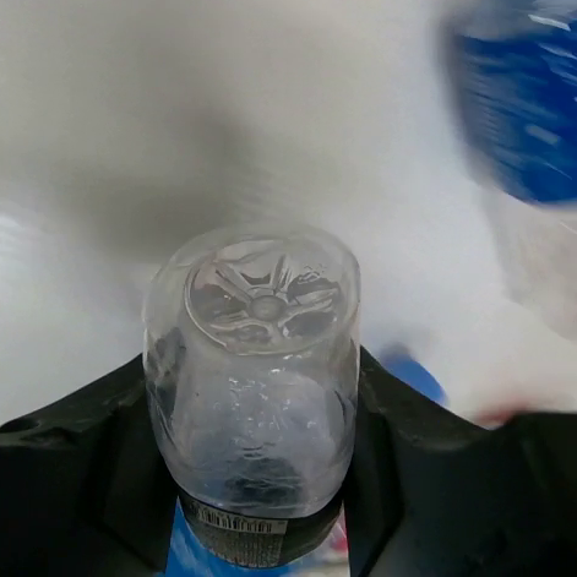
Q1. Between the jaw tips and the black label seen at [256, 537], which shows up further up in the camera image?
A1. the jaw tips

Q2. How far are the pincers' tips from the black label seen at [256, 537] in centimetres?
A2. 6.3

